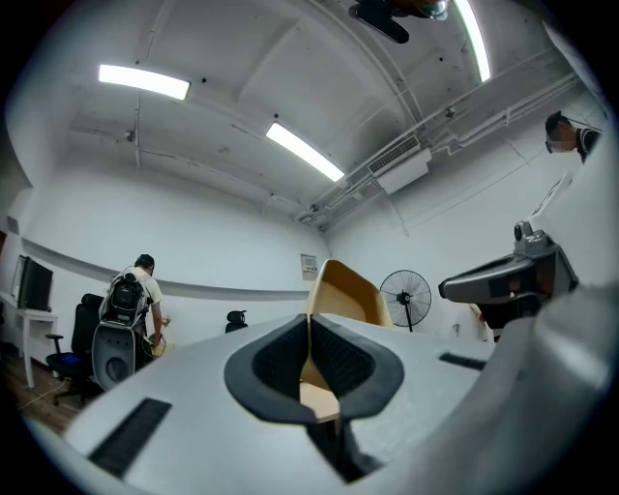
Which is nearer in depth, the spot at (199, 305) or the spot at (309, 264)?
Options: the spot at (309, 264) | the spot at (199, 305)
Answer: the spot at (199, 305)
Which is nearer in depth, the spot at (414, 319) or the spot at (396, 225)?
Options: the spot at (414, 319) | the spot at (396, 225)
Answer: the spot at (414, 319)
Which is nearer in depth, the spot at (342, 232) or the spot at (185, 257)?
Options: the spot at (342, 232) | the spot at (185, 257)
Answer: the spot at (185, 257)
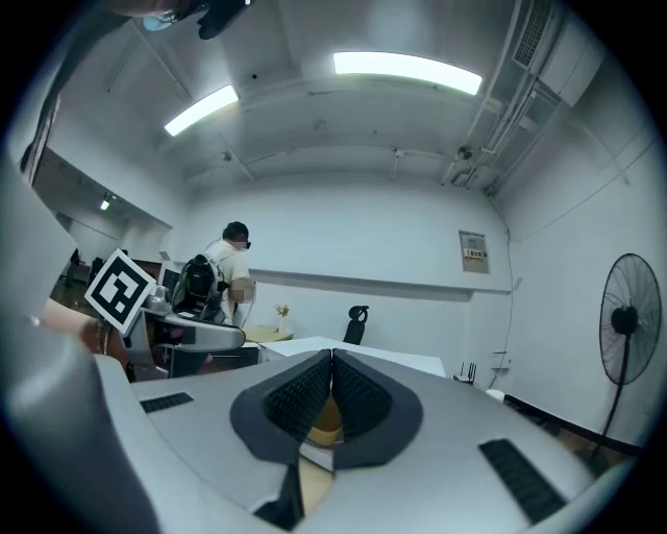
Which is nearer in depth, the spot at (307, 162) or the spot at (398, 134)?
Options: the spot at (398, 134) | the spot at (307, 162)
Answer: the spot at (398, 134)
Which is nearer in depth, the spot at (474, 310) or the spot at (228, 204)?
Options: the spot at (474, 310) | the spot at (228, 204)
Answer: the spot at (474, 310)
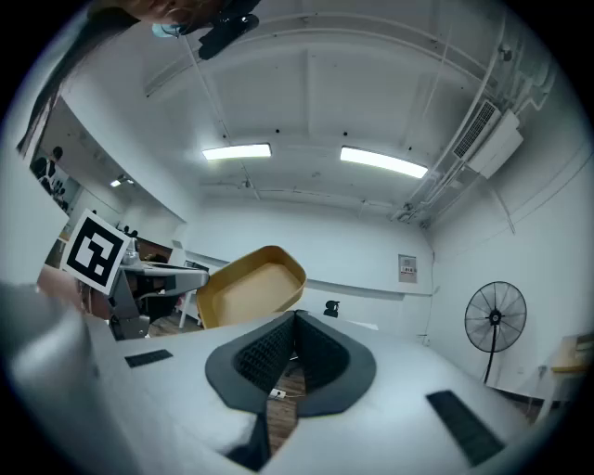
Which is nearer in depth, the spot at (312, 243) or the spot at (209, 194)?
Options: the spot at (209, 194) | the spot at (312, 243)
Answer: the spot at (312, 243)
Which is nearer in depth, the spot at (342, 170) or the spot at (252, 198)?
Options: the spot at (342, 170) | the spot at (252, 198)
Answer: the spot at (342, 170)
